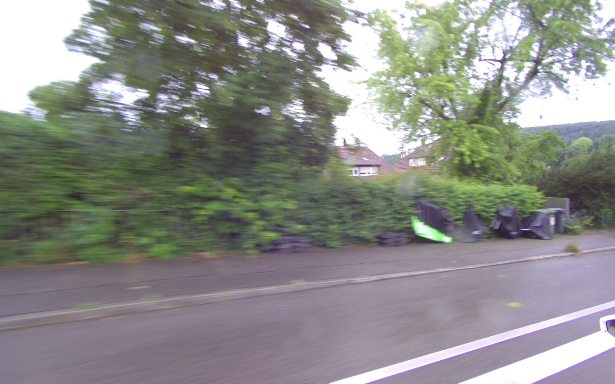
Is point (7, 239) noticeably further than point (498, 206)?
No

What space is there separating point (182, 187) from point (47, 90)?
14.0ft

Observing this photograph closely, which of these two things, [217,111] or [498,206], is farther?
[498,206]

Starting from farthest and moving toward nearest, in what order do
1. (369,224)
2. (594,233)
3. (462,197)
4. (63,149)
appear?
(594,233) > (462,197) > (369,224) > (63,149)

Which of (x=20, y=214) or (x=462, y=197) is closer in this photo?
(x=20, y=214)

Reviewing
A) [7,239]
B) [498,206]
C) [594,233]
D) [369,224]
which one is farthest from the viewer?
[594,233]

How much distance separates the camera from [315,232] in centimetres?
757

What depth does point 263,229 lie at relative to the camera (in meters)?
7.04

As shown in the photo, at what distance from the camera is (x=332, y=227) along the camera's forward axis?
7755 mm

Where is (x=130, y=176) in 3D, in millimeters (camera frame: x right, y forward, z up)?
(-3397, 5971, 324)

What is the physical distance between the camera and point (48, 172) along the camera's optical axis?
533 centimetres

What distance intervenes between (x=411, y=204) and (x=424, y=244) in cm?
125

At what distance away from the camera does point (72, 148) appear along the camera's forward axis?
5475mm

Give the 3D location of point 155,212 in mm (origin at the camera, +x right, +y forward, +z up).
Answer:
(-3019, 6186, -338)

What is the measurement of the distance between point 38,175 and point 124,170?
1.26 metres

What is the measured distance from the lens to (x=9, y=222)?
519 cm

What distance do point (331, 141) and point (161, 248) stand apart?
4.58m

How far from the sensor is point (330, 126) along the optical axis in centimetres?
833

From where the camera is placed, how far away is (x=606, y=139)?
14719 mm

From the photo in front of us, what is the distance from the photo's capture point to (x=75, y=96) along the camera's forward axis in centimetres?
618

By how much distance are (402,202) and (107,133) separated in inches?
275

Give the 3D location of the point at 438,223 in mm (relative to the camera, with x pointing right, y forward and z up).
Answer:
(3685, 9004, -795)

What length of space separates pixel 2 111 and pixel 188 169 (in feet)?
11.2
